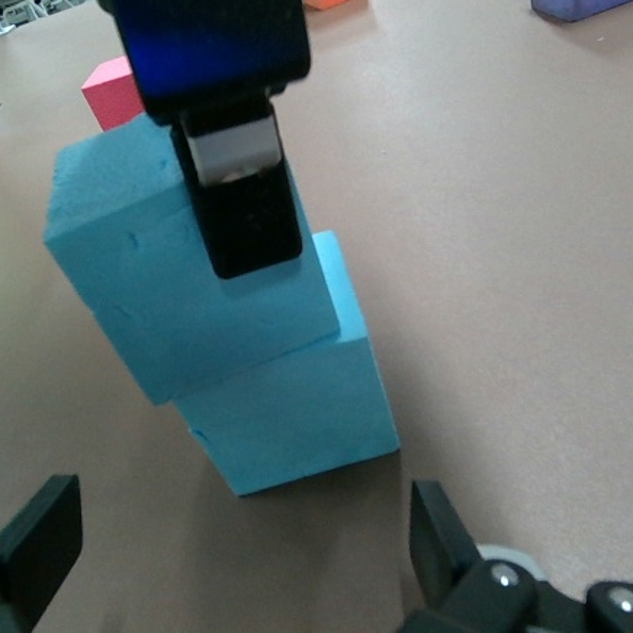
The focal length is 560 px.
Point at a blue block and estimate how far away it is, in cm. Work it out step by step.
Pixel: (186, 328)
Opposite edges: (130, 123), (235, 372)
Apparent span = sqrt((235 - 130)**2 + (372 - 123)**2) = 270 px
Real span ~ 7.7 cm
Distance from the camera = focal length * real span / apparent span = 560 * 7.7 / 270 = 16.0 cm
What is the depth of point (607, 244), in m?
0.24
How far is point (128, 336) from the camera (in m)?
0.15
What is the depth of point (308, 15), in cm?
63.0
